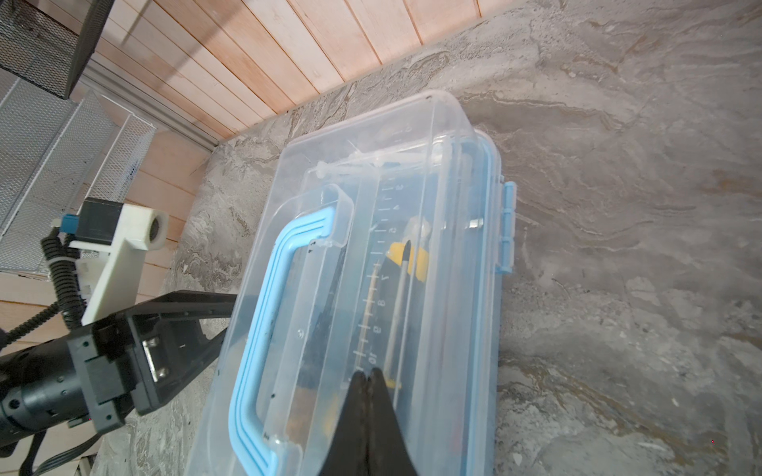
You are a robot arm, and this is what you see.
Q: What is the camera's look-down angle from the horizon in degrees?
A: 51 degrees
